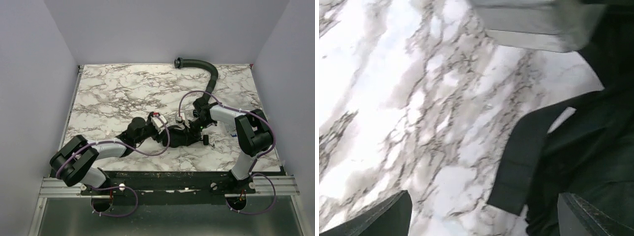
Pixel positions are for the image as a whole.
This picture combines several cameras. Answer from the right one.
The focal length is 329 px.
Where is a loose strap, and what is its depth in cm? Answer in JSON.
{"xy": [519, 162], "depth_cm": 18.6}
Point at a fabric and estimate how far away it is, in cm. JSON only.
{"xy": [624, 166], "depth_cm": 17.5}
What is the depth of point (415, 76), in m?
0.30
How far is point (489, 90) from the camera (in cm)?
28.0
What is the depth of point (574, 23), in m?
0.10
